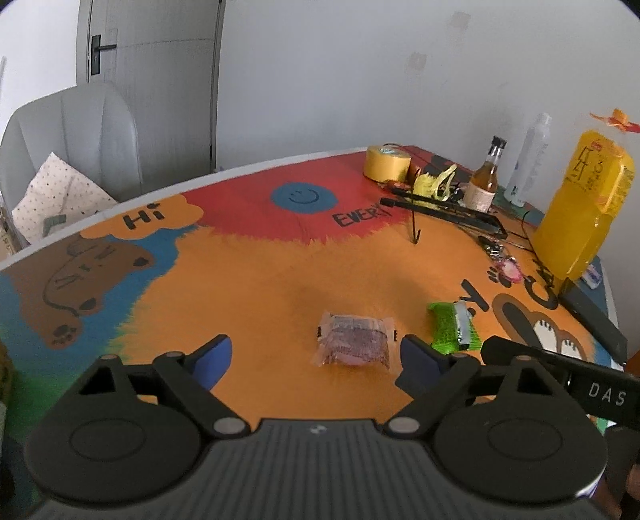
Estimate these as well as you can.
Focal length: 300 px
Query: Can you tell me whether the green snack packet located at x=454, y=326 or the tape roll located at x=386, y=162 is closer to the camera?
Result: the green snack packet
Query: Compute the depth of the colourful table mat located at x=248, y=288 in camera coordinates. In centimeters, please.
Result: roughly 26.4 centimeters
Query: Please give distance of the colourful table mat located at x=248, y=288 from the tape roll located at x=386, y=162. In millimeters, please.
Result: roughly 334 millimeters
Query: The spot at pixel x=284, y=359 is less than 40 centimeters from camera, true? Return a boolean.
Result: true
